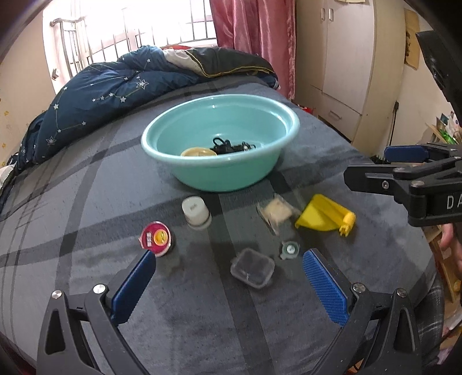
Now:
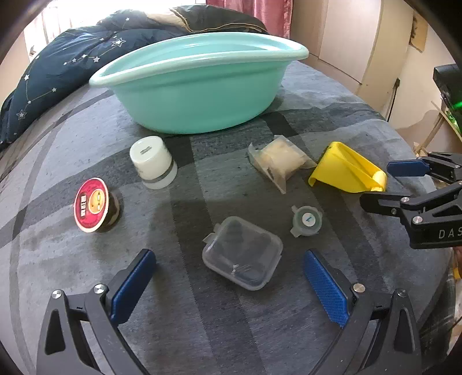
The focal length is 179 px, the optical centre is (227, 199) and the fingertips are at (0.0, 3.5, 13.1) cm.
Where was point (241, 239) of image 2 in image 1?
[251, 260]
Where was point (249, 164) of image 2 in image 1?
[257, 215]
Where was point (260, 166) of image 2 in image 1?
[264, 217]
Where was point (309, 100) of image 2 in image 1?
[304, 157]
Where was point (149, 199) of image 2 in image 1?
[194, 236]
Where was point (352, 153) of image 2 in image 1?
[329, 201]
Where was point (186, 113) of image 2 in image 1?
[217, 182]
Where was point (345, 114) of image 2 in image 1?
[332, 165]
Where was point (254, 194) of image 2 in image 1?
[260, 235]
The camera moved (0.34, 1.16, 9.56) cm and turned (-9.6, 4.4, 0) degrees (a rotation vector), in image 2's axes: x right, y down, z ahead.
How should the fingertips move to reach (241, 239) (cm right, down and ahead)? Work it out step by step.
Match in image 1: (251, 260)
Lens distortion: too large to triangulate
Estimated depth ≈ 11.6 cm
Right of the camera = (x - centre x) × depth / focal length = (241 - 227) × 11.6 / 179 = 0.9 cm
Down from the camera = (y - centre y) × depth / focal length = (239 - 199) × 11.6 / 179 = 2.6 cm
Offset = (right, down, depth) - fingertips = (0.9, 2.6, 11.6) - (0.0, 3.5, 13.1) = (0.9, -0.9, -1.5) cm
Is that point where the fingertips would close? maybe
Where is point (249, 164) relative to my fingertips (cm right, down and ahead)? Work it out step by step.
Match in image 1: (257, 215)
Lens distortion: small
With the camera's turn undone = (257, 215) rotated by (9.6, -4.4, 0) degrees = (243, 185)
Shift in y = 185 - 164 = 21 px
Pixels from centre = 185 - 199 = -14 px
Depth = (focal length × move down - pixels from centre × move ahead) / shift = (179 × 1.16 - (-14) × 9.56) / 21 = (207.64 - (-133.84)) / 21 = 341.48 / 21 = 16.3 cm
Right of the camera = (x - centre x) × depth / focal length = (249 - 227) × 16.3 / 179 = 2.0 cm
Down from the camera = (y - centre y) × depth / focal length = (164 - 199) × 16.3 / 179 = -3.2 cm
Offset = (right, down, depth) - fingertips = (2.0, -3.2, 16.3) - (0.0, 3.5, 13.1) = (2.0, -6.7, 3.2) cm
Is that point where the fingertips would close? no
